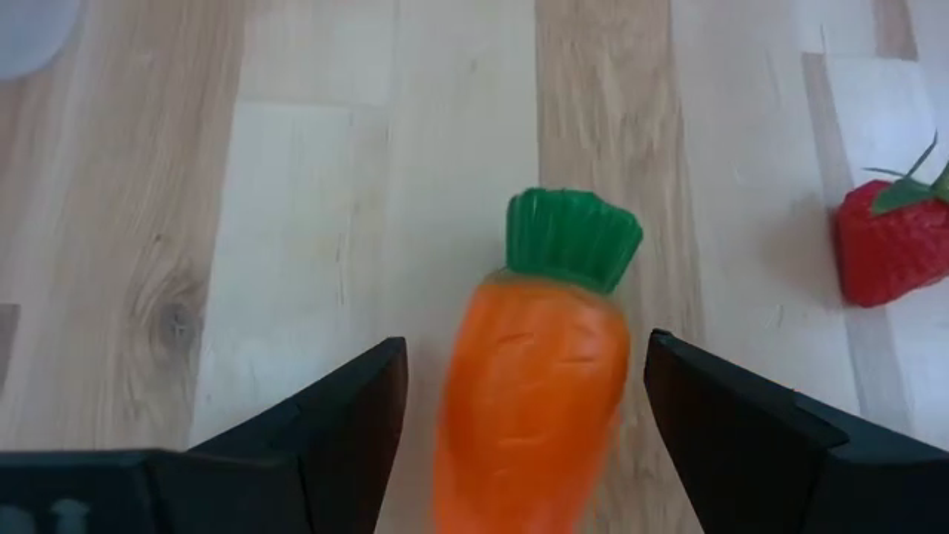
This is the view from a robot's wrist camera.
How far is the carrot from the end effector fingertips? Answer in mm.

about 19 millimetres

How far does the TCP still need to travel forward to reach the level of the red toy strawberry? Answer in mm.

about 23 millimetres

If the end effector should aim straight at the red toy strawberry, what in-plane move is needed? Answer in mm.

right by 96 millimetres; up by 26 millimetres

